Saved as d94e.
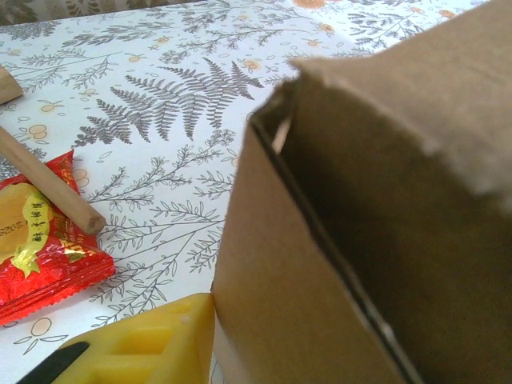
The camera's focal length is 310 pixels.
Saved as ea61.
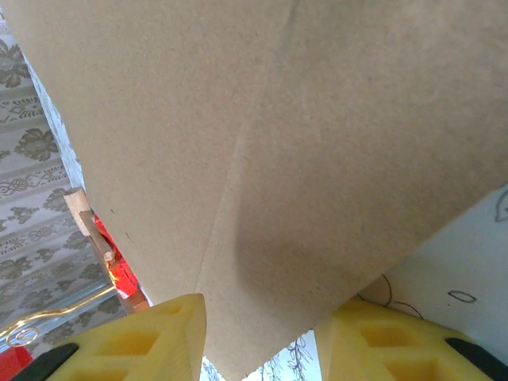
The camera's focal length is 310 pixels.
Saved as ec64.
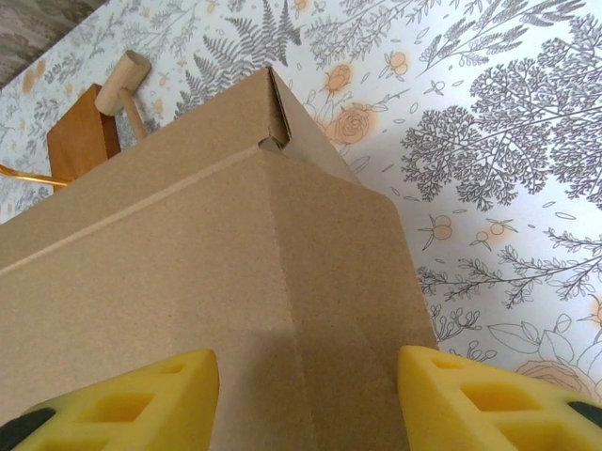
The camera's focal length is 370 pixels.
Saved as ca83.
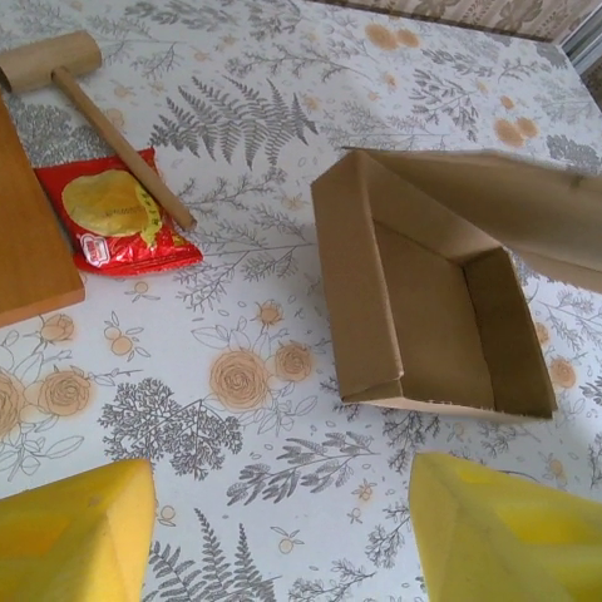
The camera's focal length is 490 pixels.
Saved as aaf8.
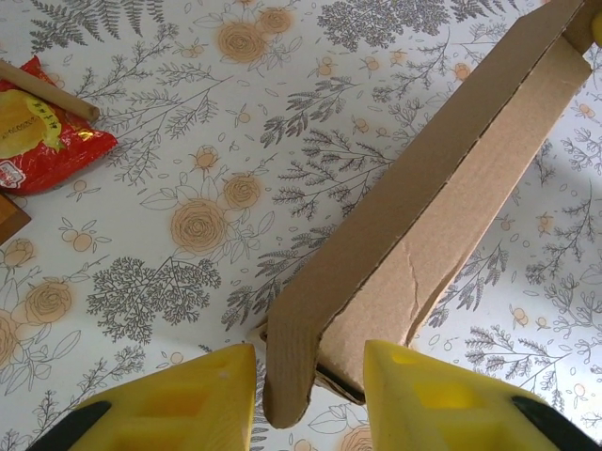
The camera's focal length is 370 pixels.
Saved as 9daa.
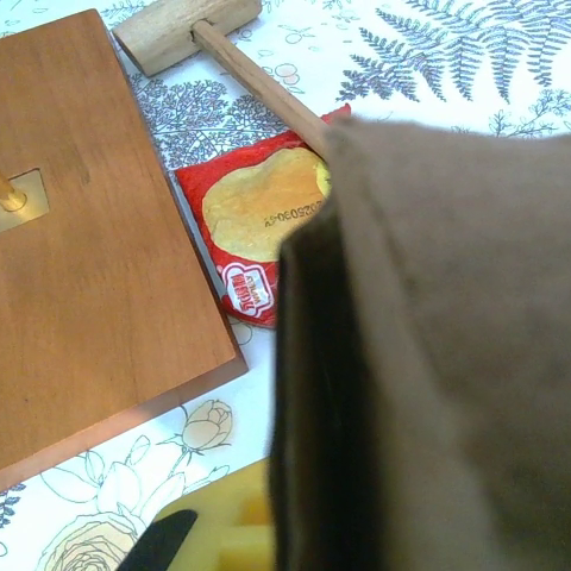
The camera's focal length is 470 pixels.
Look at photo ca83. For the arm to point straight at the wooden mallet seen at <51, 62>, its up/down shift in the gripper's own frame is 7 cm up.
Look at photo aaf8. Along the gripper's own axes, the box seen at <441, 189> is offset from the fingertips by 5 cm right, 3 cm up and 5 cm forward.
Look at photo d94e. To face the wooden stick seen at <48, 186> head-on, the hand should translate 12 cm left and 0 cm up.
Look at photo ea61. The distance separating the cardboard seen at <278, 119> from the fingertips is 6 cm.
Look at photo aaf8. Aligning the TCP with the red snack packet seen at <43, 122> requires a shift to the left.
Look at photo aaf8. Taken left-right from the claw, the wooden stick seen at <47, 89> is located 18 cm left.
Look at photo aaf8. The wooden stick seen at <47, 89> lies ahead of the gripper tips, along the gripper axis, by 20 cm.
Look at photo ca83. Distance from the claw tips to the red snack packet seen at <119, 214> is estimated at 26 cm.
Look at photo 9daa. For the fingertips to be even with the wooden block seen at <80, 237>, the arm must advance 10 cm.
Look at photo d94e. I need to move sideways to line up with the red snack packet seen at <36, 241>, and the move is 11 cm left.
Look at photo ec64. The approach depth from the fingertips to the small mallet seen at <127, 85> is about 35 cm.
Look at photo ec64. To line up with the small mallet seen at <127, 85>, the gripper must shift left.
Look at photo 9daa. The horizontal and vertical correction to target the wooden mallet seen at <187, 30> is 8 cm left and 9 cm up.
